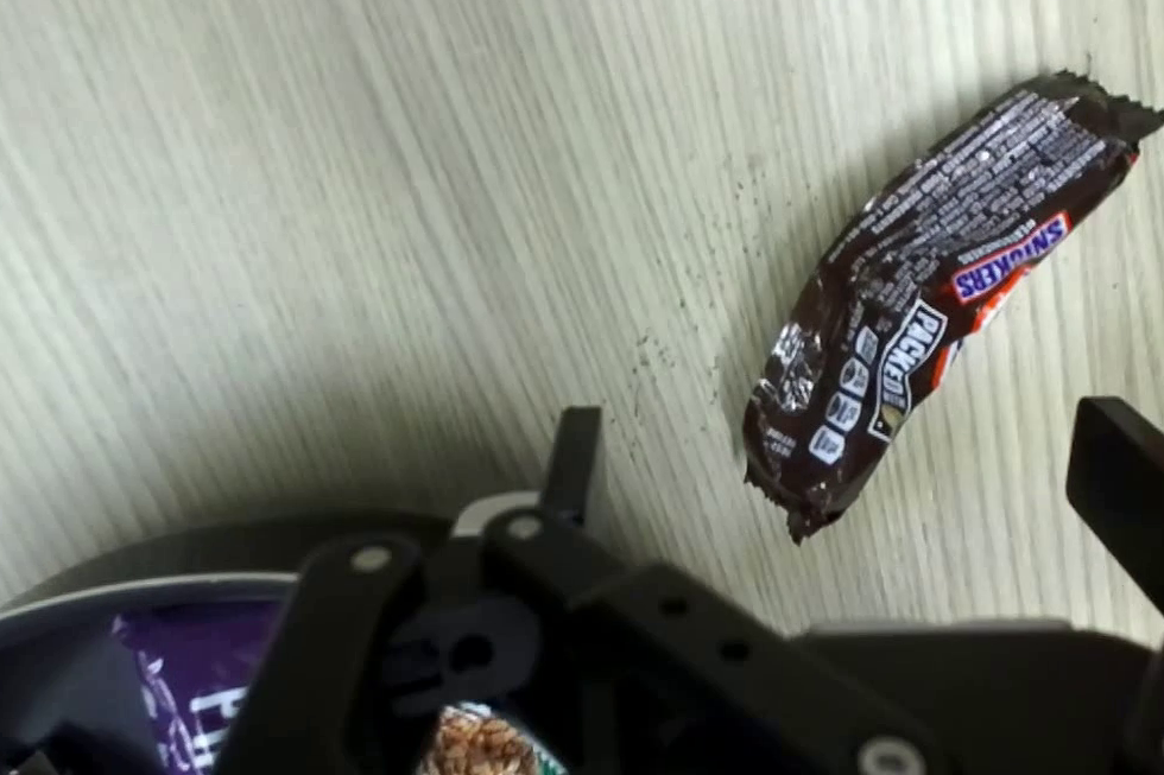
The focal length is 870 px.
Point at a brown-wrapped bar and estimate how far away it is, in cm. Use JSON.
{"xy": [923, 266], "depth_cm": 20.4}
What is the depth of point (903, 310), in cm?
20.8
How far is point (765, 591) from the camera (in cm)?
24.9
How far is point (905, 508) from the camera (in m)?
0.243
